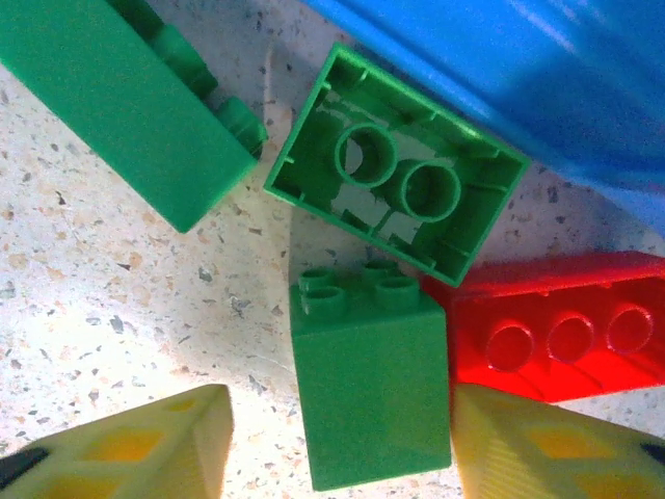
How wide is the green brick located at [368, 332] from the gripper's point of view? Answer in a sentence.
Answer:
The green brick located at [368, 332] is roughly 1.2 inches across.
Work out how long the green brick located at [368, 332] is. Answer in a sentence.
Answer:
End to end, the green brick located at [368, 332] spans about 1.8 inches.
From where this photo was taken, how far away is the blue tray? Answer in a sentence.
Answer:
From the viewpoint of this photo, the blue tray is 2.3 inches away.
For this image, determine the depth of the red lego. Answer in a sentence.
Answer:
The distance from the camera to the red lego comes out to 3.9 inches.
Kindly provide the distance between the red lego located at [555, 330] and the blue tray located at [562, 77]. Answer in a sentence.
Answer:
A straight line from the red lego located at [555, 330] to the blue tray located at [562, 77] would be 2.5 inches long.
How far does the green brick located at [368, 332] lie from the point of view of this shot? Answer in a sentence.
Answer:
The distance from the camera to the green brick located at [368, 332] is 3.2 inches.
